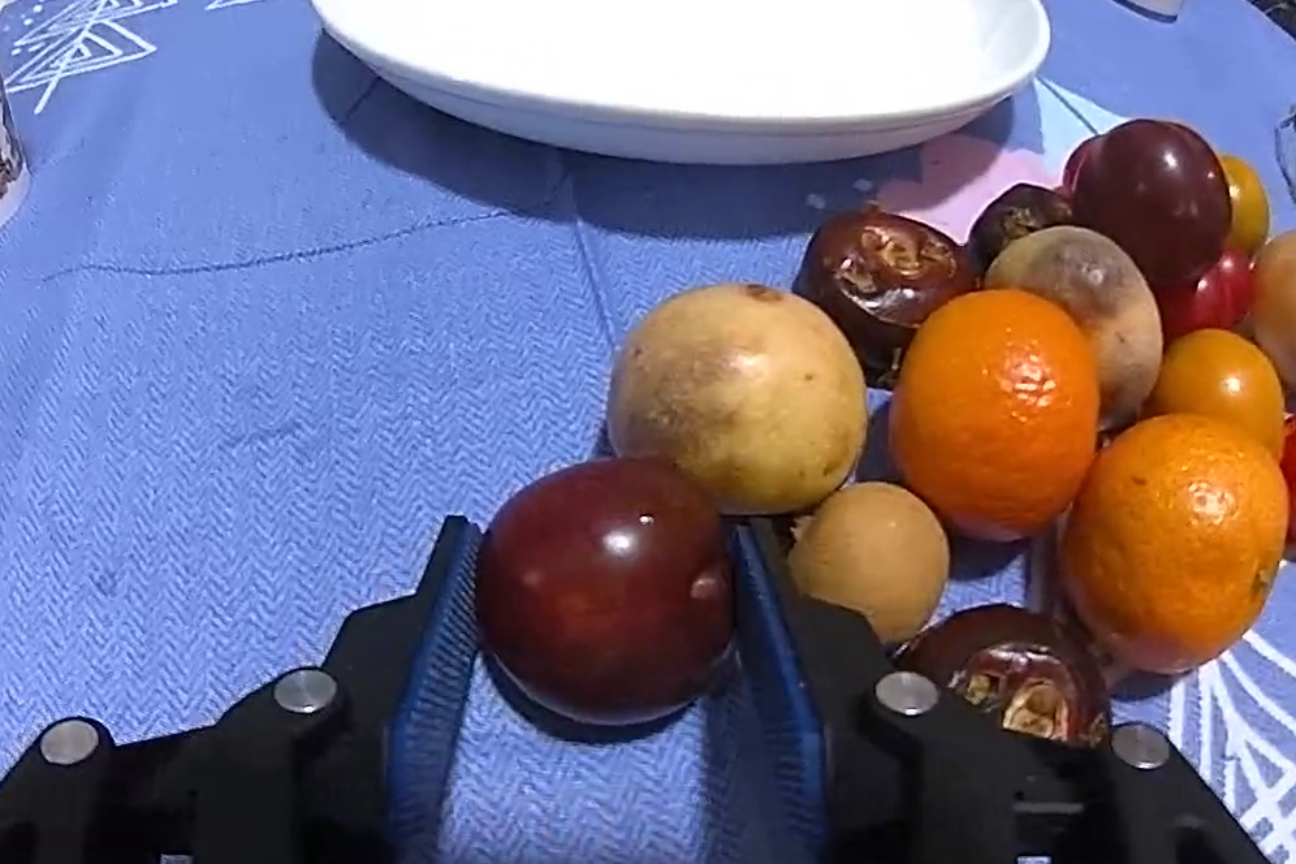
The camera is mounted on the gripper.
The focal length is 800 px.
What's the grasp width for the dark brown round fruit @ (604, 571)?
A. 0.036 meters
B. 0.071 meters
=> A
